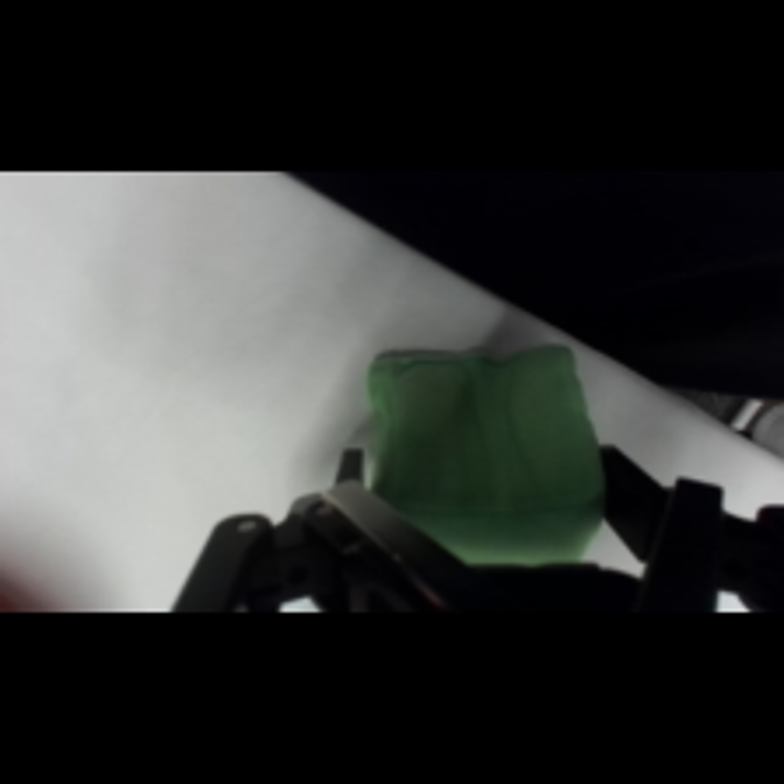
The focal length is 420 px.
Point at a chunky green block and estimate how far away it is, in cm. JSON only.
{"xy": [495, 460], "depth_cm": 13.1}
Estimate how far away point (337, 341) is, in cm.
16.9
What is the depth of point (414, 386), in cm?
14.4
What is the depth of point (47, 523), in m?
0.18
